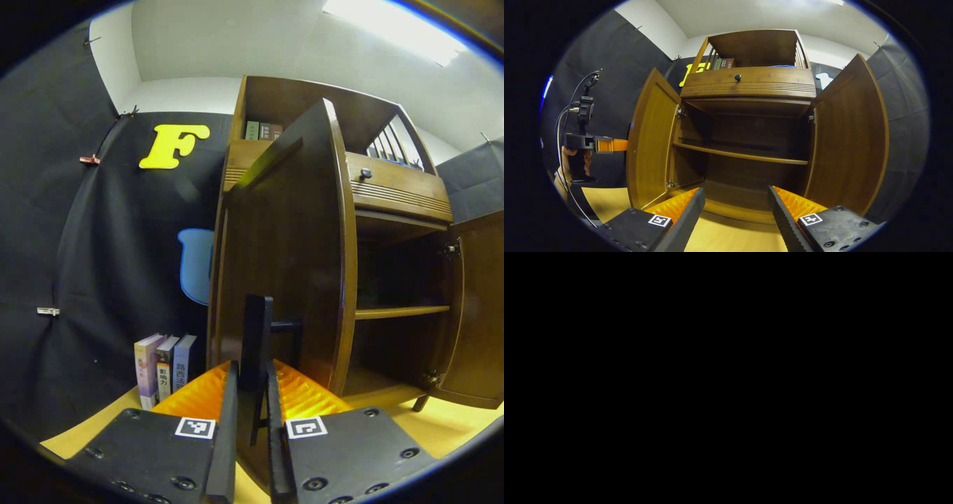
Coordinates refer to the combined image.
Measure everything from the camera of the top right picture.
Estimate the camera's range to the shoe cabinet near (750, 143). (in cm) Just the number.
62.3

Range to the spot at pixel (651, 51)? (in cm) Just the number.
70.7

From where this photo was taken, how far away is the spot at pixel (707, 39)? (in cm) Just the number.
59.0

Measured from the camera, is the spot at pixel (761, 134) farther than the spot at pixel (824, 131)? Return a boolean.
true

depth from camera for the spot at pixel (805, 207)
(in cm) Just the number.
7.6

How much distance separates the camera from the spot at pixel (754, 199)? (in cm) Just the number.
53.7

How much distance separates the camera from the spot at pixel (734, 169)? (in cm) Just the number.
67.9

